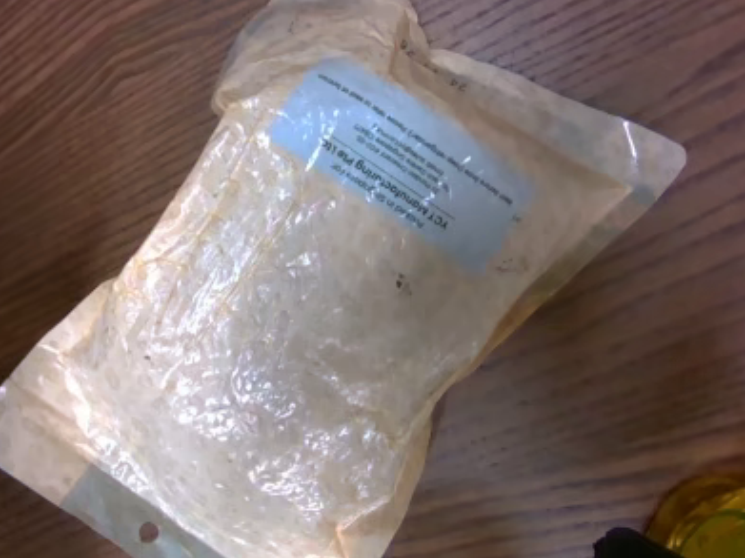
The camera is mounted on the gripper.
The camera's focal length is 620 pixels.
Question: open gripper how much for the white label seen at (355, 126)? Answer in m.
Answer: 0.031 m

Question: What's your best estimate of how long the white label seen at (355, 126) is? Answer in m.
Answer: 0.076 m

